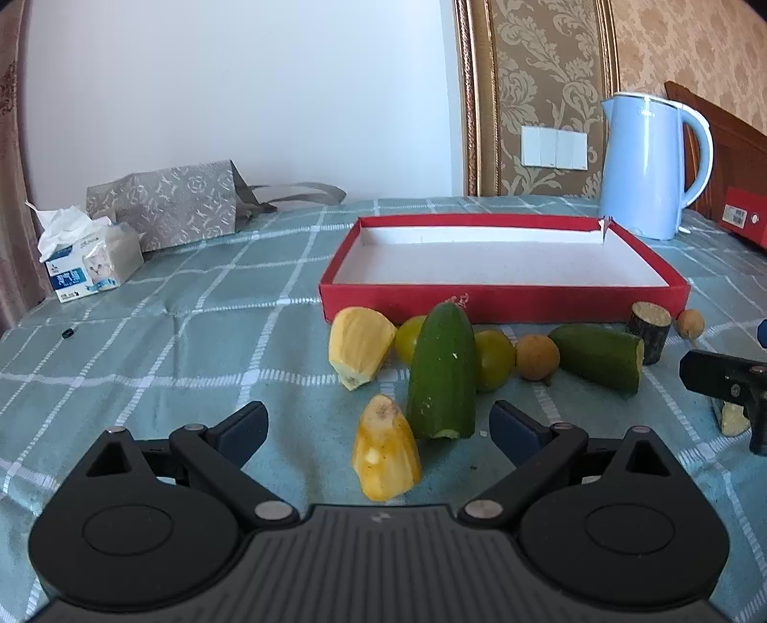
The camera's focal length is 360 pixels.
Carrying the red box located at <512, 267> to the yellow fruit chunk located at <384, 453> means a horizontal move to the left in the frame.
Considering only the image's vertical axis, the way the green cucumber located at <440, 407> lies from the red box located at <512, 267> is down.
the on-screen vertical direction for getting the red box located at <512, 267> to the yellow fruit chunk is down
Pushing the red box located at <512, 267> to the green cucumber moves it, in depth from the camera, closer
